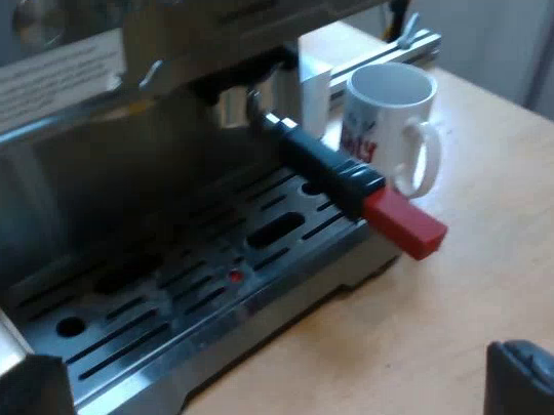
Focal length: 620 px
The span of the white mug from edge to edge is 0.089 m.
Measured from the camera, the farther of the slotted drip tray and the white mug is the white mug.
